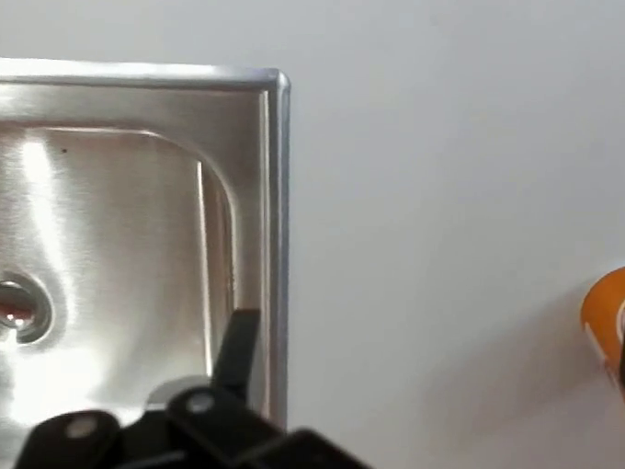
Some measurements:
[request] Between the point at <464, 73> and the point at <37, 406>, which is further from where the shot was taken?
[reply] The point at <37, 406>.
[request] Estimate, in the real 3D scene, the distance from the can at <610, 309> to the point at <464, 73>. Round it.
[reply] 14 centimeters.
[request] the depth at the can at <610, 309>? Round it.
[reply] 35 centimeters.
